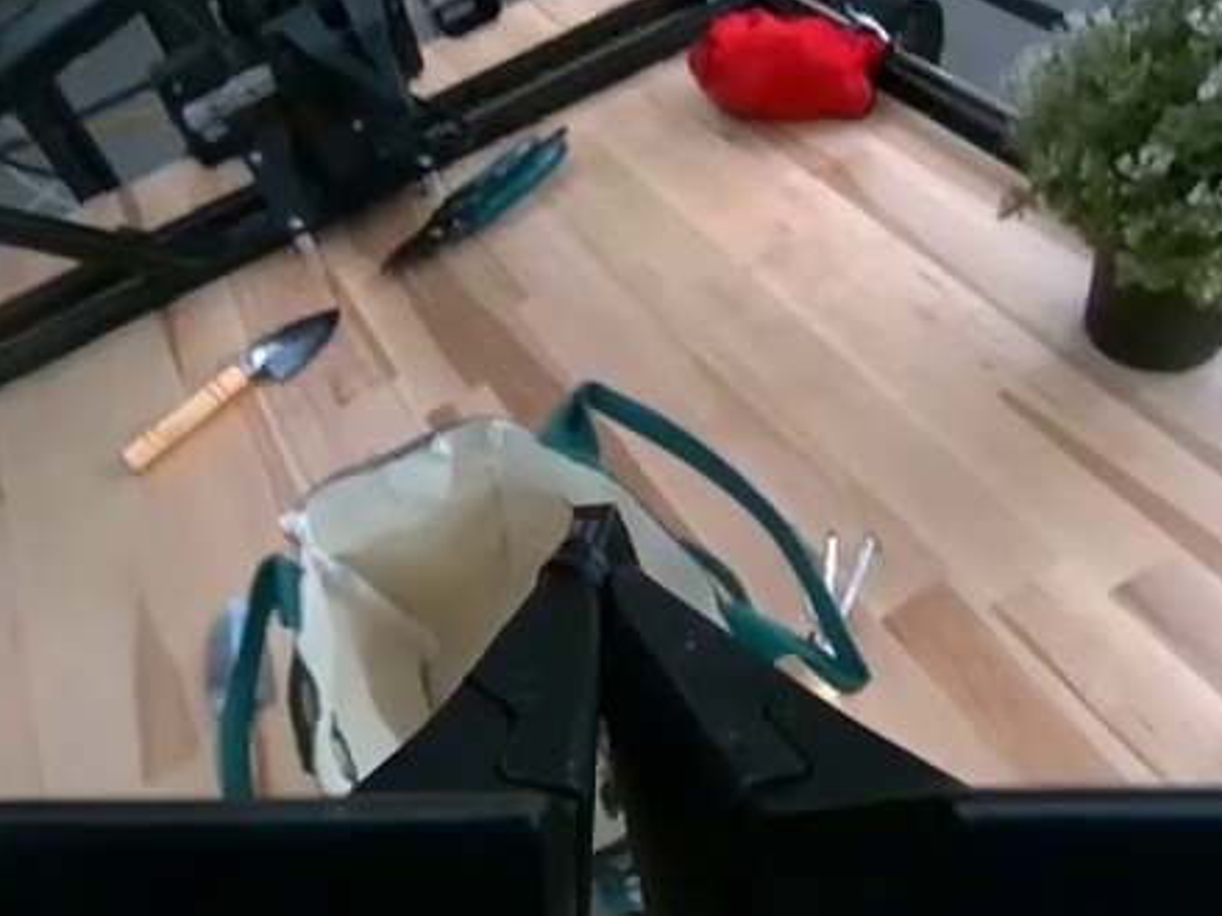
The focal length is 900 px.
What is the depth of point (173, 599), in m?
0.514
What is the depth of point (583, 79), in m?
0.731
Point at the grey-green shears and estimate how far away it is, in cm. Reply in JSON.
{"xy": [482, 190], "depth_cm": 65.9}
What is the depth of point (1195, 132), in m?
0.339
